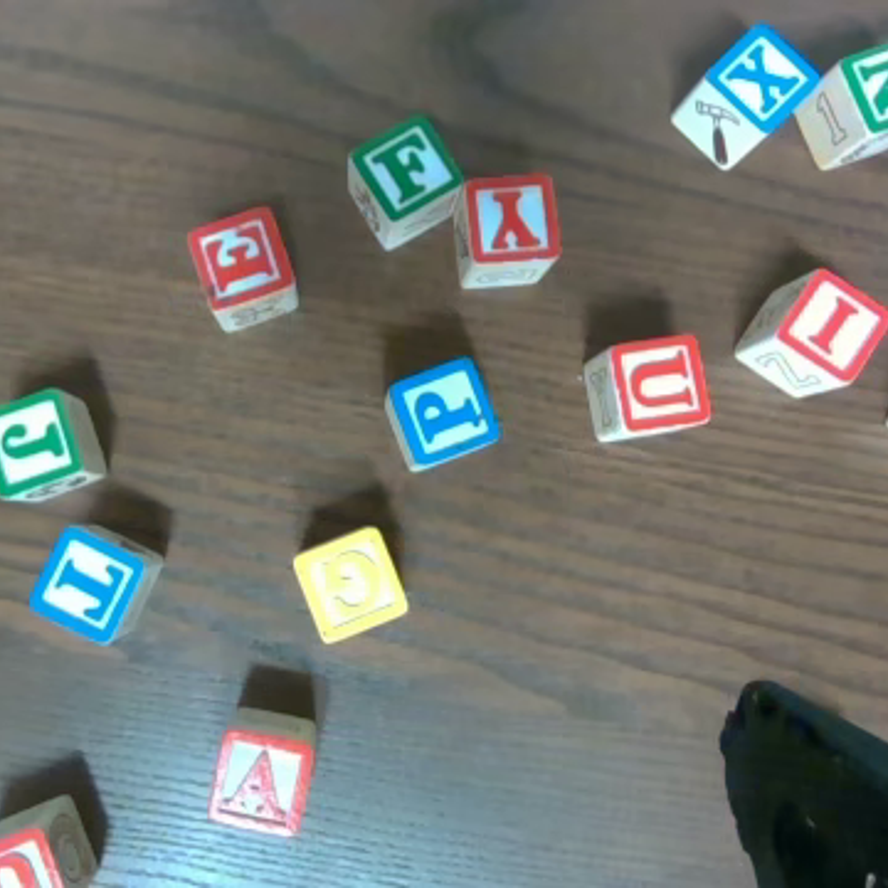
How wide is the yellow cube @ (x=344, y=568) where the fingers would close on it? Tell me briefly. Approximately 30 mm.
Now find how far the red-lettered cube @ (x=235, y=245) is from the green-lettered cube @ (x=38, y=430). Tell me briefly. roughly 91 mm
